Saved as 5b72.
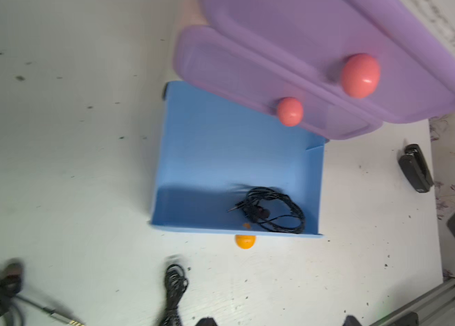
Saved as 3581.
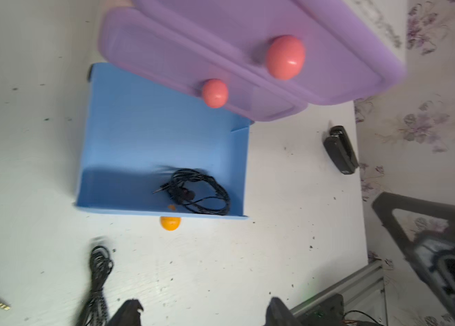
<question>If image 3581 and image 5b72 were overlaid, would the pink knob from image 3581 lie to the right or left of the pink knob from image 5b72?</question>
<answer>left</answer>
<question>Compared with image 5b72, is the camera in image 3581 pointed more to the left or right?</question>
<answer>right</answer>
